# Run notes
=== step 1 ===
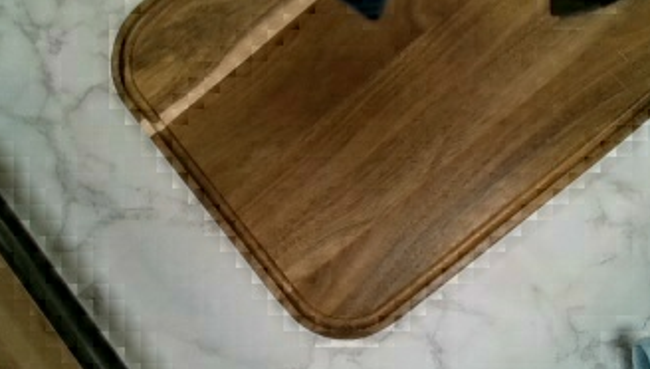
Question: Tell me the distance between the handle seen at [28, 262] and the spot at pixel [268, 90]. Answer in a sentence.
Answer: Measured in 3D, the distance from the handle seen at [28, 262] to the spot at pixel [268, 90] is 20 cm.

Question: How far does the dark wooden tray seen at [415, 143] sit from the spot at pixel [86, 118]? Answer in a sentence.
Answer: A straight line from the spot at pixel [86, 118] to the dark wooden tray seen at [415, 143] would be 26 cm long.

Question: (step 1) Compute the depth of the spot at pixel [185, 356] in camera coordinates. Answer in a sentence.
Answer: The camera sees the spot at pixel [185, 356] at a depth of 48 cm.

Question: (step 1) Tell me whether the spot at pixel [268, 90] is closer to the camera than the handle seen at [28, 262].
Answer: no

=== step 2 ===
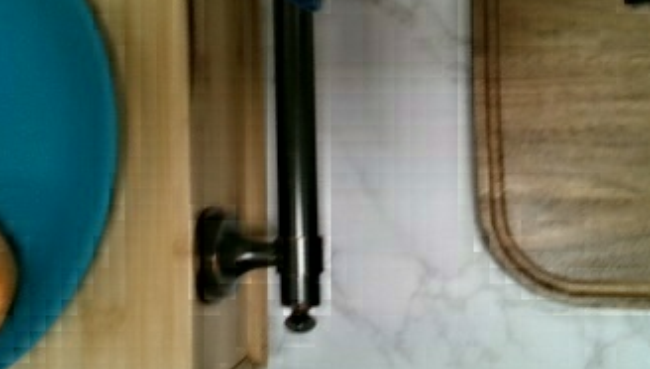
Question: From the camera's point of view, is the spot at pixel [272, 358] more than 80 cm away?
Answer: no

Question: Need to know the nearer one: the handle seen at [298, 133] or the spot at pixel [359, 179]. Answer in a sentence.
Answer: In this photo, of the handle seen at [298, 133] and the spot at pixel [359, 179], the one closer to the camera is the handle seen at [298, 133].

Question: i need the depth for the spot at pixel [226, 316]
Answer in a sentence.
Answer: The distance between the lens and the spot at pixel [226, 316] is 34 cm.

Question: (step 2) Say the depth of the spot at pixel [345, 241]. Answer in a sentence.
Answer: The camera's distance to the spot at pixel [345, 241] comes out to 40 cm.

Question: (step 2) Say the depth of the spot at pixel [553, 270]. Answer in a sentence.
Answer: The image puts the spot at pixel [553, 270] at a depth of 36 cm.

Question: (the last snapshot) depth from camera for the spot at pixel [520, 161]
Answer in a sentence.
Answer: Looking through the camera, the spot at pixel [520, 161] is about 36 cm away.

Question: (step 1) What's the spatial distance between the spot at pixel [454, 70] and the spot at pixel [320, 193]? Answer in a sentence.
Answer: The estimated distance from the spot at pixel [320, 193] to the spot at pixel [454, 70] is 13 cm.

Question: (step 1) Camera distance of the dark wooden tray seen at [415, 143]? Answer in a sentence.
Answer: From the lens, the dark wooden tray seen at [415, 143] is about 44 cm away.

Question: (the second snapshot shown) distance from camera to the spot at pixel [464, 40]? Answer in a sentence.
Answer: The z-distance from the camera to the spot at pixel [464, 40] is 38 cm.

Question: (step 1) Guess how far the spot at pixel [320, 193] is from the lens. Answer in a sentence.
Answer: In camera coordinates, the spot at pixel [320, 193] has a depth of 45 cm.

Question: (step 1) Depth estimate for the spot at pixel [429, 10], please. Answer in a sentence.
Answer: The spot at pixel [429, 10] lies at roughly 45 cm from the camera.

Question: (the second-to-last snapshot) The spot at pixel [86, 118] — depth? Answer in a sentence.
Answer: The distance from the camera to the spot at pixel [86, 118] is 49 cm.

